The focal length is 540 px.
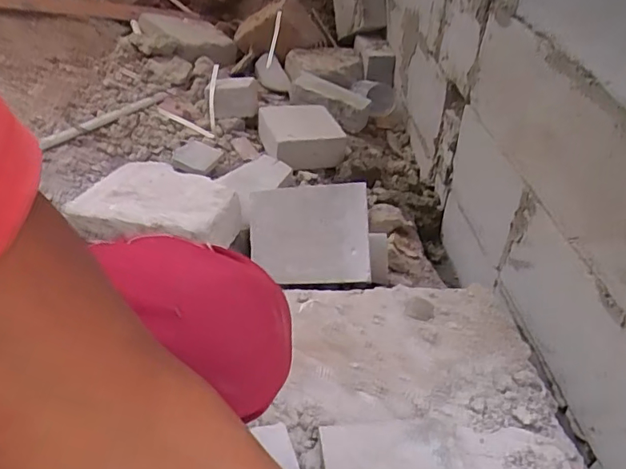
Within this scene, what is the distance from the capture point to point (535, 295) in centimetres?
83.3

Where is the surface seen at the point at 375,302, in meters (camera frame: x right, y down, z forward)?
(0.091, 0.100, 0.787)

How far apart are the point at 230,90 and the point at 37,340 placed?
3.410ft

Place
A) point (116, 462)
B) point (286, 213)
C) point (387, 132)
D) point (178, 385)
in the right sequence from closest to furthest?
point (116, 462) → point (178, 385) → point (286, 213) → point (387, 132)

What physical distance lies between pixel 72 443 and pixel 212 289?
0.175m

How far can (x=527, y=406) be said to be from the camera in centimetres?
68.1

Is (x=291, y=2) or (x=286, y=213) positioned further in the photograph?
(x=291, y=2)

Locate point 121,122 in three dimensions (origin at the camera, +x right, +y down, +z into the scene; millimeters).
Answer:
(-401, -235, 1122)

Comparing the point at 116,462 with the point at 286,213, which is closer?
the point at 116,462

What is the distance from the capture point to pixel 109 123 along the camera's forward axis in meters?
1.125

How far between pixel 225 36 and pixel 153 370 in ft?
4.039

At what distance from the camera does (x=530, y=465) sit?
608 mm

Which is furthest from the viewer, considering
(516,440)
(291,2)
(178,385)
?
(291,2)

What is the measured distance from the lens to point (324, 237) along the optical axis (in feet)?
2.750

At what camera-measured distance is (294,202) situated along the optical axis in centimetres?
83.8

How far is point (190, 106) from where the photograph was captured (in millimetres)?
1191

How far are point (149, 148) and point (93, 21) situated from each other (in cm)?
43.9

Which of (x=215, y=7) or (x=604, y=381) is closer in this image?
(x=604, y=381)

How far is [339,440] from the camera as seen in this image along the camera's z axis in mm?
581

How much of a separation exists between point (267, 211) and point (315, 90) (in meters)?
0.463

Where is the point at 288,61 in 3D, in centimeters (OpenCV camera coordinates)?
(-5.9, -42.1, 130.5)

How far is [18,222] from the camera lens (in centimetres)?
18.3

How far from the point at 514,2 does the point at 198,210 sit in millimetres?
568
